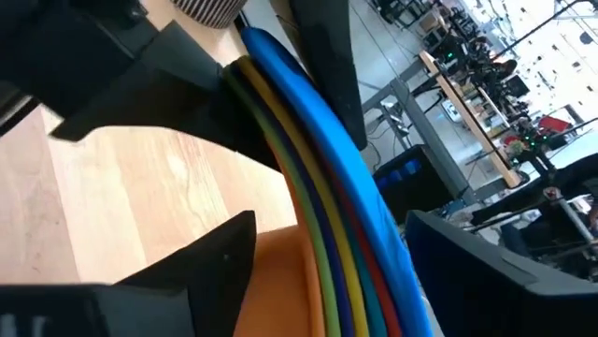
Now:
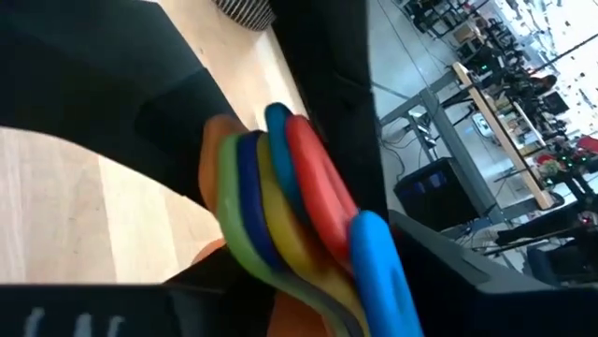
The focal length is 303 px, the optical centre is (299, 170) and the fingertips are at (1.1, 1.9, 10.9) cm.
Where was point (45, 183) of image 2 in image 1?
out of view
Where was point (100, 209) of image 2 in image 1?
[60, 222]
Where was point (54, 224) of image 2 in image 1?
[8, 240]
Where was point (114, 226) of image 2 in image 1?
[77, 237]
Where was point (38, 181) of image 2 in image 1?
out of view
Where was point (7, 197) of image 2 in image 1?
out of view
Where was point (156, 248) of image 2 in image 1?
[124, 256]
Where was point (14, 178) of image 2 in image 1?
out of view
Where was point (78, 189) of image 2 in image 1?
[34, 201]
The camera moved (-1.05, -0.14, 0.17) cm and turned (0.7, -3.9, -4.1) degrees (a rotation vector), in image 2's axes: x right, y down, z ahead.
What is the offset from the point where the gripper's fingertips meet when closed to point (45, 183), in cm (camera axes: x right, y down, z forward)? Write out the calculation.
In image 1: out of view, so can't triangulate
Estimated depth ≈ 20.4 cm
Right of the camera ≈ -17.4 cm
Down from the camera ≈ 0.9 cm
Offset = (right, down, depth) - fingertips = (-17.4, 0.9, 20.4) - (1.1, 1.9, 10.9) = (-18.5, -1.0, 9.5) cm
Between the fingers? no
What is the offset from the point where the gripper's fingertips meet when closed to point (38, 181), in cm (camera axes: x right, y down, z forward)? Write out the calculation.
In image 1: out of view, so can't triangulate
Estimated depth ≈ 20.2 cm
Right of the camera ≈ -17.7 cm
Down from the camera ≈ 0.7 cm
Offset = (right, down, depth) - fingertips = (-17.7, 0.7, 20.2) - (1.1, 1.9, 10.9) = (-18.8, -1.2, 9.3) cm
Between the fingers? no
